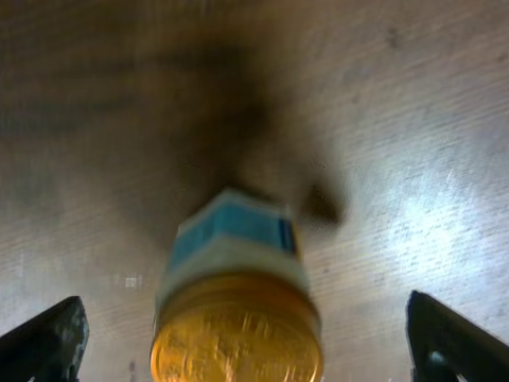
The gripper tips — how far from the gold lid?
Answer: 0.027 meters
